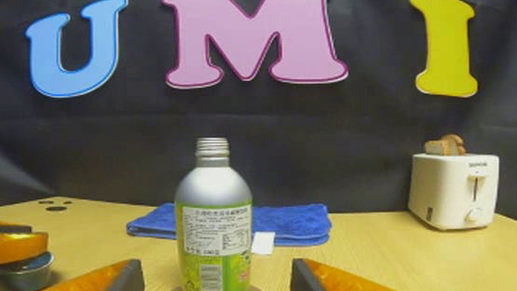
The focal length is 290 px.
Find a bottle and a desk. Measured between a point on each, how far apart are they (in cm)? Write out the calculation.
Bottle: pixel (213, 223), depth ≈ 23.4 cm
Desk: pixel (457, 260), depth ≈ 26.2 cm
Gap in the image plane ≈ 32.3 cm
Depth gap = 26.2 - 23.4 = 2.8 cm
Total distance = √(gap in the image plane² + depth gap²) = √(32.3² + 2.8²) = 32.4 cm
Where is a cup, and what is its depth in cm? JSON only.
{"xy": [26, 272], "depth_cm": 22.2}
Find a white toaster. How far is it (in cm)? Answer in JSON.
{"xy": [453, 188], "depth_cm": 35.3}
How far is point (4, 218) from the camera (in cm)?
51.3
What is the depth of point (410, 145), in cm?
52.2
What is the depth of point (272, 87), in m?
0.564
